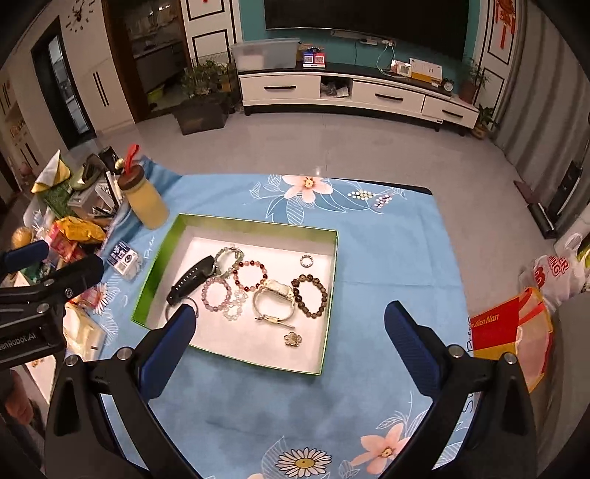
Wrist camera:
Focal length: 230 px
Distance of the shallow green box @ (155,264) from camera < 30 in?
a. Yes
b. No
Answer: a. Yes
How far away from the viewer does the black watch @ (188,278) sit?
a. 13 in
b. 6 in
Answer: a. 13 in
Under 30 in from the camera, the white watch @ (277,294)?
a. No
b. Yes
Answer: b. Yes
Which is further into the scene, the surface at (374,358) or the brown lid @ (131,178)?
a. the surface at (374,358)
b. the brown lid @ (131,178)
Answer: b. the brown lid @ (131,178)
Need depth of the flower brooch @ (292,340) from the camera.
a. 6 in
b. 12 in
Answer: b. 12 in
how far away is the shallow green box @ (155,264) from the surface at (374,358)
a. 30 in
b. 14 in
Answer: b. 14 in
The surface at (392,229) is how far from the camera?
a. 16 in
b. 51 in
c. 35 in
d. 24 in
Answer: a. 16 in
